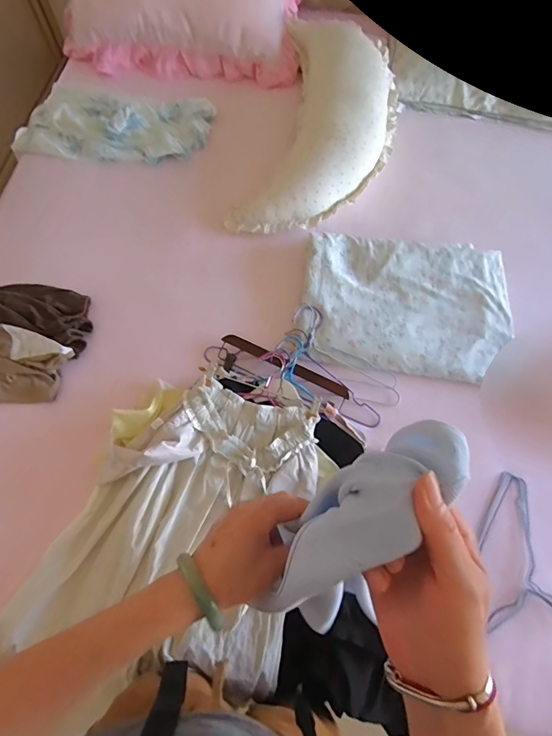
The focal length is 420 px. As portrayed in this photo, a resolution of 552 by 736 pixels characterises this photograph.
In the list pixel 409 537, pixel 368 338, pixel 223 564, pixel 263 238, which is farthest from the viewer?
pixel 263 238

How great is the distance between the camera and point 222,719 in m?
0.410

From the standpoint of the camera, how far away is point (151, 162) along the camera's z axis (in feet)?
3.845

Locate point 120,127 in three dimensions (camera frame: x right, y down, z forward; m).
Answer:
(-0.442, -0.685, 1.181)

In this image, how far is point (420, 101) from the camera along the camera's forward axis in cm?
128.6

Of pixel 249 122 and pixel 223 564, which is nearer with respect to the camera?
pixel 223 564

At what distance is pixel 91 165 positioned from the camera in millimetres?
1186

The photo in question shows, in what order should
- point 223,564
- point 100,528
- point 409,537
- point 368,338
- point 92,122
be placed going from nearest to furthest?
point 409,537 → point 223,564 → point 100,528 → point 368,338 → point 92,122

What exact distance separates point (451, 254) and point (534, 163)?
0.509 metres

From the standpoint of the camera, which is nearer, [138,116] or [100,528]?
[100,528]

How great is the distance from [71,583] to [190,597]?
0.546 metres

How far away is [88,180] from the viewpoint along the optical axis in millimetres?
1173

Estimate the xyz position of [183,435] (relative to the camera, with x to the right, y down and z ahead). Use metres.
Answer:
(-0.181, 0.132, 0.808)

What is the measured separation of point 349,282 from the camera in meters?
0.982

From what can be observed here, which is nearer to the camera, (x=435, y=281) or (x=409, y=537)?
(x=409, y=537)

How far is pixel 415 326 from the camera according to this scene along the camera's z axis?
0.948 meters

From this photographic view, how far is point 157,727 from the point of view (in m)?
0.389

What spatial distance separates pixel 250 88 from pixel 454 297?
0.905m

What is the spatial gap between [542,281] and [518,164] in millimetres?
361

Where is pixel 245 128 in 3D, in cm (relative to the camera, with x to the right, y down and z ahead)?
(-9.0, -69.5, 120.3)

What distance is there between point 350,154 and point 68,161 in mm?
790

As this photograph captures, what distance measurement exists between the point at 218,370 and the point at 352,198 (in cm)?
57.2

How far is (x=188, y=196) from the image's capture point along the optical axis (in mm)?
1136
